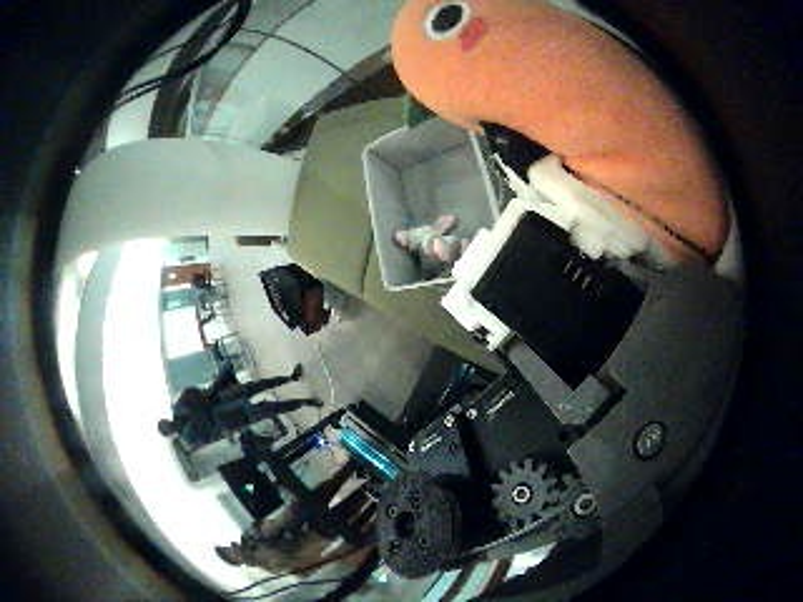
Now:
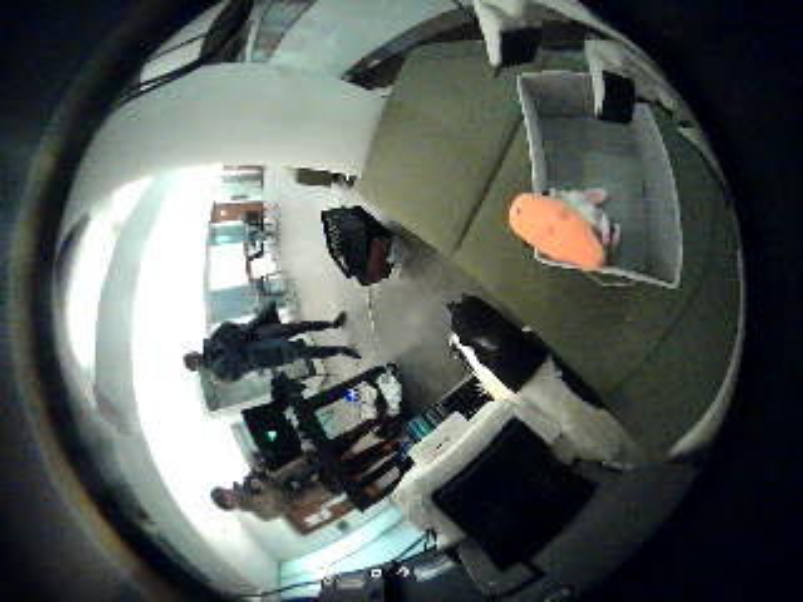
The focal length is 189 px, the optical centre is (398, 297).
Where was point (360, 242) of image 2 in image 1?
[296, 294]
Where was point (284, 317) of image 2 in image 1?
[244, 378]
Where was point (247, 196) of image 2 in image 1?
[193, 258]
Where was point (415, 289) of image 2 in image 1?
[357, 331]
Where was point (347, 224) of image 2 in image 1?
[284, 280]
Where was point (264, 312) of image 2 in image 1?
[222, 373]
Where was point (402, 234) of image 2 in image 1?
[335, 280]
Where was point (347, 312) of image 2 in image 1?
[302, 365]
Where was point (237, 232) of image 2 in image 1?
[186, 295]
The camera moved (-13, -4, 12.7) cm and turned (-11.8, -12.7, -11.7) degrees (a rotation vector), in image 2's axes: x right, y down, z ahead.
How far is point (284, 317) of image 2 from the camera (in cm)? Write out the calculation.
In image 1: (244, 378)
Lens distortion: too large to triangulate
Estimated depth ≈ 450.6 cm
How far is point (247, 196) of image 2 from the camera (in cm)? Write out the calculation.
In image 1: (193, 258)
Lens distortion: too large to triangulate
Estimated depth ≈ 522.7 cm
